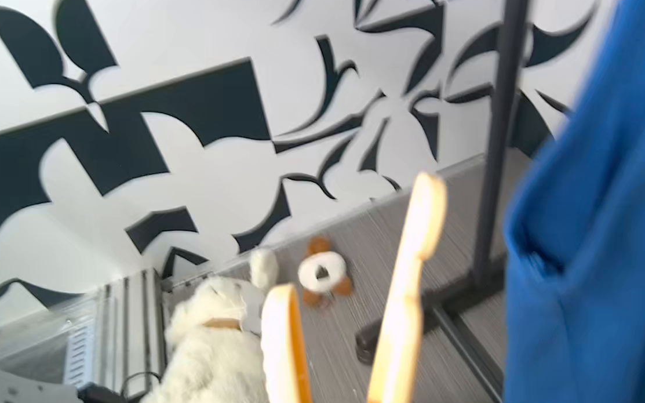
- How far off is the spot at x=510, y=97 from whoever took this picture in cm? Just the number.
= 35.5
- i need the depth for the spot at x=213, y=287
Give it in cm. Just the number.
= 52.2
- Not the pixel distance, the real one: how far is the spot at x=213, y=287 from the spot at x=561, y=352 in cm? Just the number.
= 40.5
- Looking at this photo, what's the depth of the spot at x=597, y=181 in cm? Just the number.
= 16.3
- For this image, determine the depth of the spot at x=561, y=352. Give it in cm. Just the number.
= 25.2
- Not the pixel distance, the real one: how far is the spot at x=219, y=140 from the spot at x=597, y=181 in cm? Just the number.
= 54.0
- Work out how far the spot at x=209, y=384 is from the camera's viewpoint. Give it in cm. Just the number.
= 42.0
